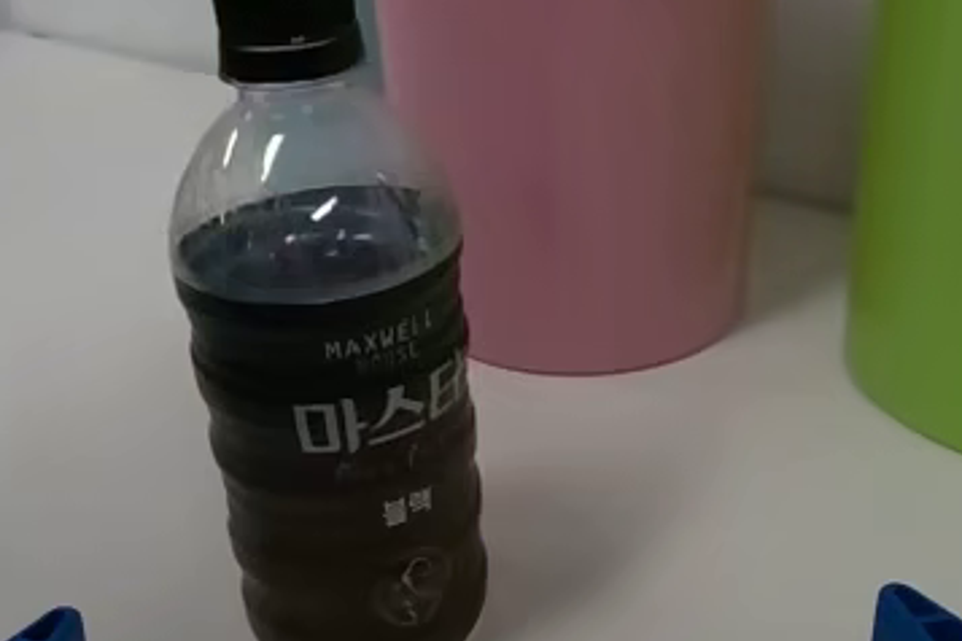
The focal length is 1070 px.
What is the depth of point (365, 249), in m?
0.227
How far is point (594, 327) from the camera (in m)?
0.408
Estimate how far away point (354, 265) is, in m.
0.227
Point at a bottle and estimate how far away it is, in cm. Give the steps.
Location: (338, 346)
Edges: (191, 351), (462, 292)
Apparent span = sqrt((462 - 191)**2 + (351 - 292)**2) = 277 px
Physical span ~ 6.4 cm
Depth = focal length * physical span / apparent span = 1070 * 6.4 / 277 = 24.7 cm
